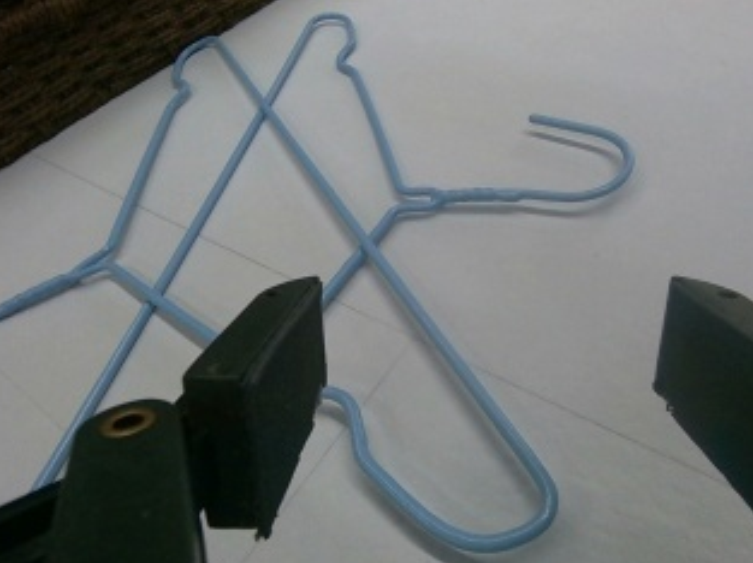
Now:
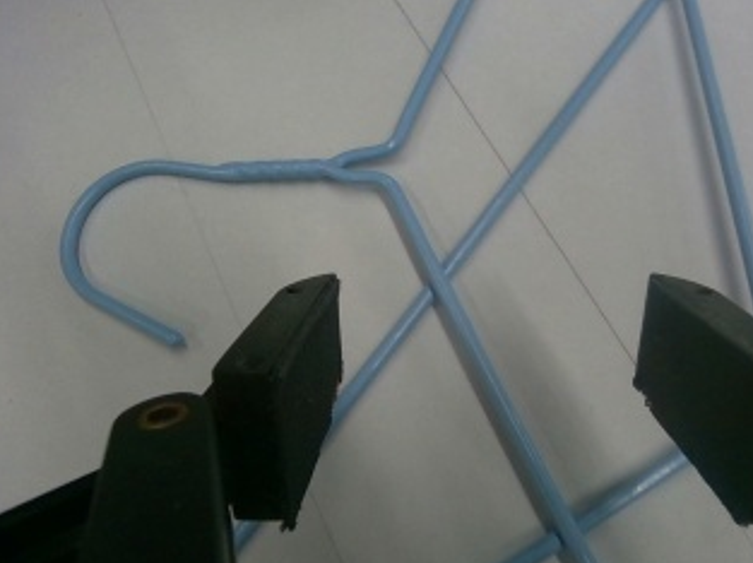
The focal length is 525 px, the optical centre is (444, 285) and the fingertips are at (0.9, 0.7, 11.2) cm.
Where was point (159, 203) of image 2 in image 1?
out of view
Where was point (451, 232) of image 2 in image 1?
[156, 272]
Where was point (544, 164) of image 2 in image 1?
[210, 217]
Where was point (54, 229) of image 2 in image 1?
out of view
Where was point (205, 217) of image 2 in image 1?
out of view
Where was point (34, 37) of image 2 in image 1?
out of view
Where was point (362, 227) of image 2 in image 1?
[98, 297]
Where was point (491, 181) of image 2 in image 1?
[178, 239]
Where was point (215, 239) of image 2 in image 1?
out of view
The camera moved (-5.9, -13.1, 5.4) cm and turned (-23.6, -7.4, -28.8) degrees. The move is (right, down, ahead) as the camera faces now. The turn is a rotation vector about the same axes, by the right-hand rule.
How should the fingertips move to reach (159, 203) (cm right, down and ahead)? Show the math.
In image 1: out of view, so can't triangulate
Estimated depth ≈ 16.1 cm
Right of the camera = (x - centre x) * depth / focal length = (159 - 444) * 16.1 / 525 = -8.7 cm
Down from the camera = (y - centre y) * depth / focal length = (203 - 285) * 16.1 / 525 = -2.5 cm
From the fingertips = (right, down, depth) - fingertips = (-8.7, -2.5, 16.1) - (0.9, 0.7, 11.2) = (-9.6, -3.2, 4.9) cm
Between the fingers? no
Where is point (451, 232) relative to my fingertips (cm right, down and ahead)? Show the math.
In image 1: (156, 272)
Lens distortion: small
Corrected for the turn = (156, 272) rotated by (23.6, 7.4, 28.8) degrees = (302, -84)
Disparity in y = -84 - 232 = -316 px
Pixels from centre = -84 - 285 = -369 px
Depth = (focal length * move down - pixels from centre * move ahead) / disparity = (525 * (-13.1) - (-369) * 5.4) / (-316) = (-6877.5 - (-1992.6)) / (-316) = -4884.9 / (-316) = 15.5 cm
Right of the camera = (x - centre x) * depth / focal length = (451 - 444) * 15.5 / 525 = 0.2 cm
Down from the camera = (y - centre y) * depth / focal length = (232 - 285) * 15.5 / 525 = -1.6 cm
From the fingertips = (right, down, depth) - fingertips = (0.2, -1.6, 15.5) - (0.9, 0.7, 11.2) = (-0.7, -2.3, 4.3) cm
Between the fingers? no
